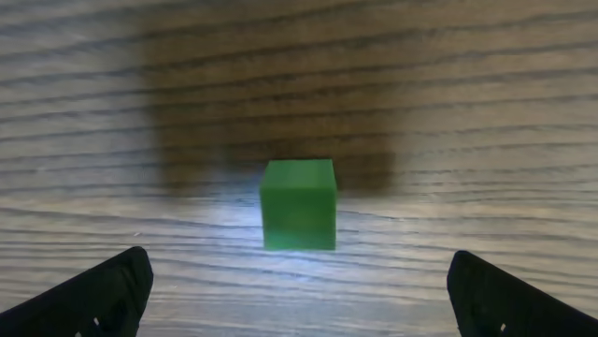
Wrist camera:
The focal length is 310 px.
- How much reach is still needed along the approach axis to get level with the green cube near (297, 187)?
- 15 mm.
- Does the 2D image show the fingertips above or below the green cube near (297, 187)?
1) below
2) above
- 1) below
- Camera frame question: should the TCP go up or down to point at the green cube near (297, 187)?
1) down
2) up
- 2) up
